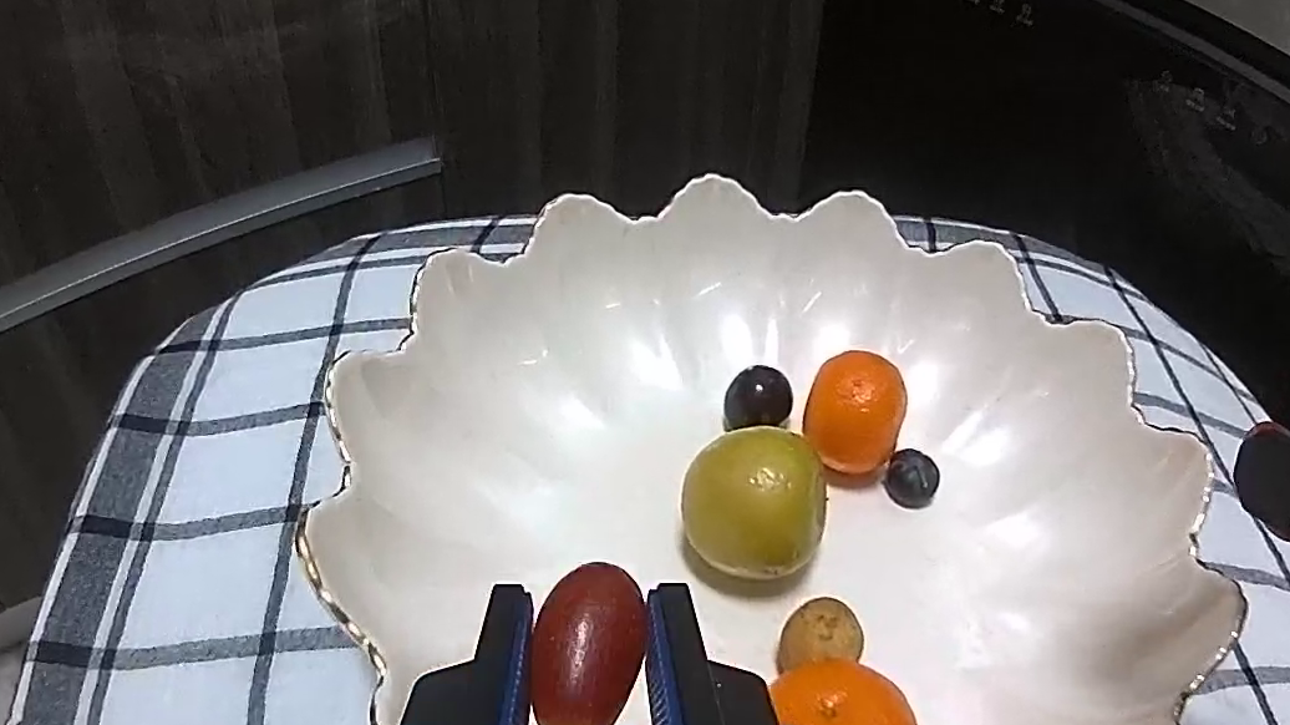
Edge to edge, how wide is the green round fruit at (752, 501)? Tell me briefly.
roughly 0.044 meters
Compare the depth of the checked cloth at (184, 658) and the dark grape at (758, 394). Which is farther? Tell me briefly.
I think the dark grape.
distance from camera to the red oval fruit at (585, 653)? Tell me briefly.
0.109 meters from the camera.
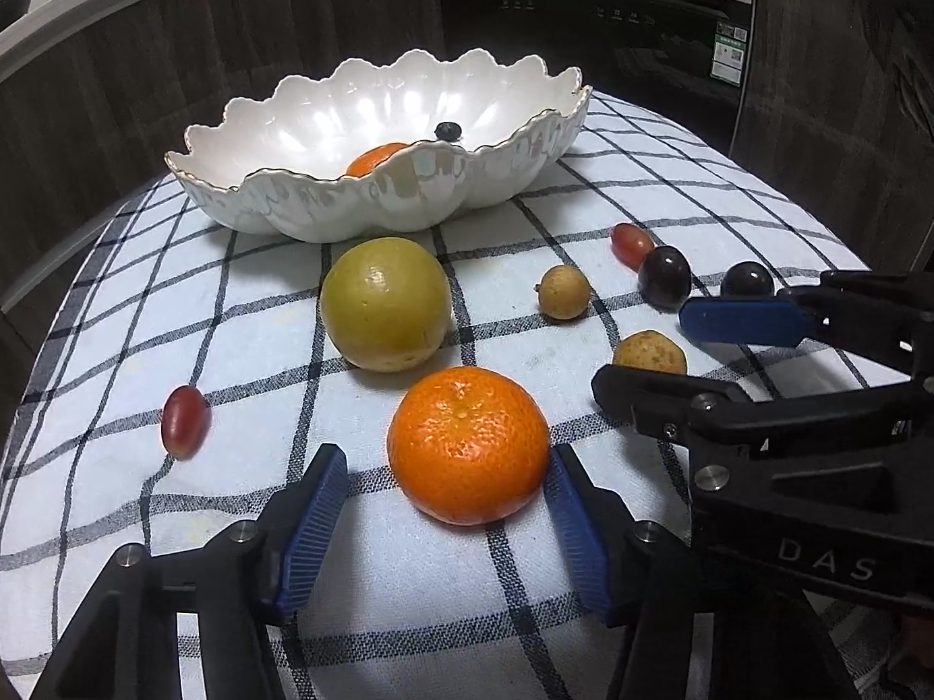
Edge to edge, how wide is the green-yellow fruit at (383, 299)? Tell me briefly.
roughly 0.044 meters
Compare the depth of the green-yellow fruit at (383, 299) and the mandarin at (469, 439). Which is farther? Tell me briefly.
I think the green-yellow fruit.
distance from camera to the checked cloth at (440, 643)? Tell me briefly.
0.089 meters from the camera.
